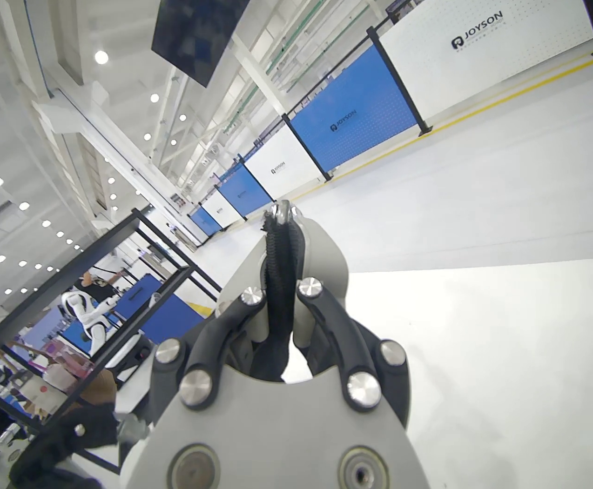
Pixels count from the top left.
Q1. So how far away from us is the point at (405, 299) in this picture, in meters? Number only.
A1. 0.36

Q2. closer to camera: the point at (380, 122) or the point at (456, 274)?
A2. point at (456, 274)

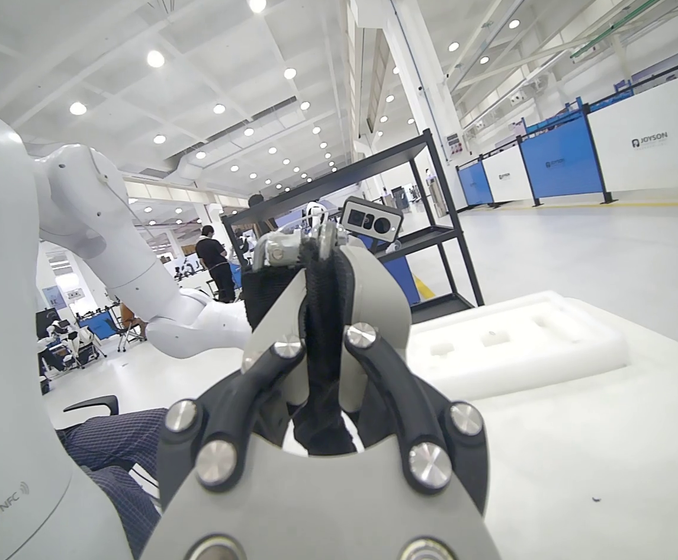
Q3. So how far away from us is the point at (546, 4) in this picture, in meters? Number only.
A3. 4.50

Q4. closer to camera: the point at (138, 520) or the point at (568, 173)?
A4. point at (138, 520)

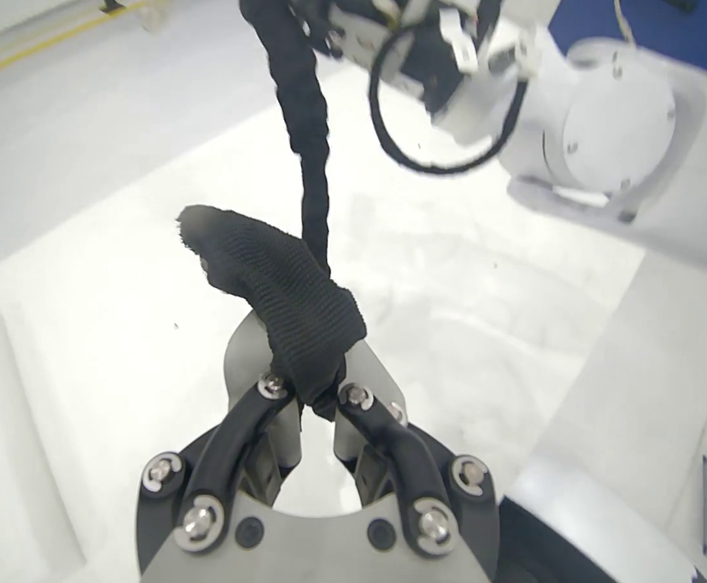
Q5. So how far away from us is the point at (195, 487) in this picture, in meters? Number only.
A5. 0.06

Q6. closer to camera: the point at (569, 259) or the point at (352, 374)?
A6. point at (352, 374)

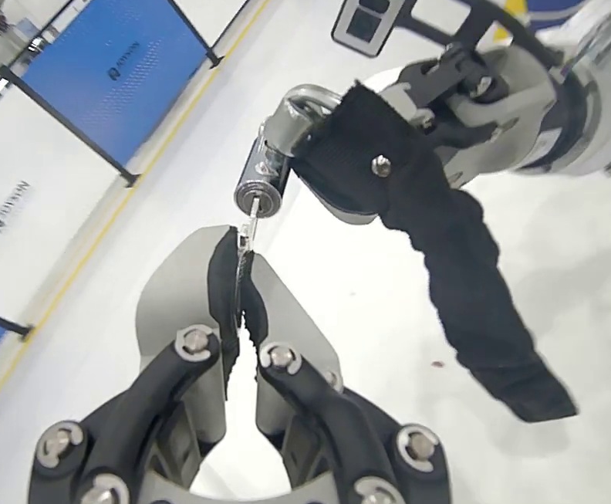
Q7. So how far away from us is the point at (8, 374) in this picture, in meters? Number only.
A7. 2.15

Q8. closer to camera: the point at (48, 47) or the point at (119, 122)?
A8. point at (48, 47)

